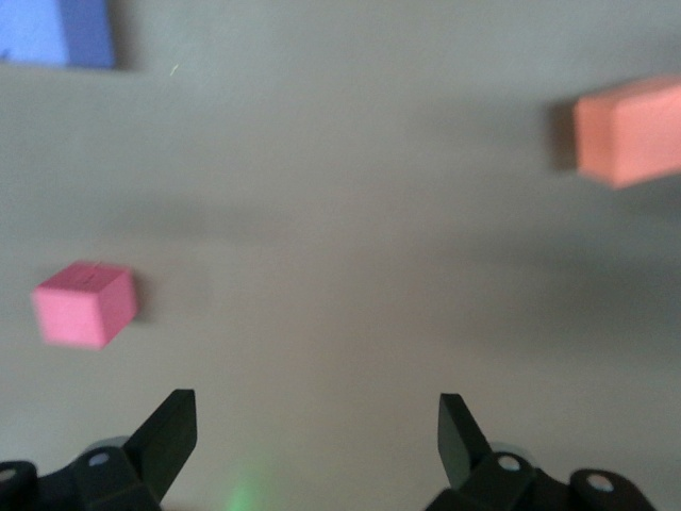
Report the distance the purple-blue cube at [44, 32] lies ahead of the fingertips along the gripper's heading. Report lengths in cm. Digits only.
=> 14.4
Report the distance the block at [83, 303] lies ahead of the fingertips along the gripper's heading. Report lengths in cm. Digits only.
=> 21.8
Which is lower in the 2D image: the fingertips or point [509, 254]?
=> the fingertips
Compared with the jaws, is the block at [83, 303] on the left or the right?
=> left
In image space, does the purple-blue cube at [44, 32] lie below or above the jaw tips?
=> above
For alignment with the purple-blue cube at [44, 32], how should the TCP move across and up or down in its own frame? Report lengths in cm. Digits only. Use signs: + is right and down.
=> (-20.1, -21.1)
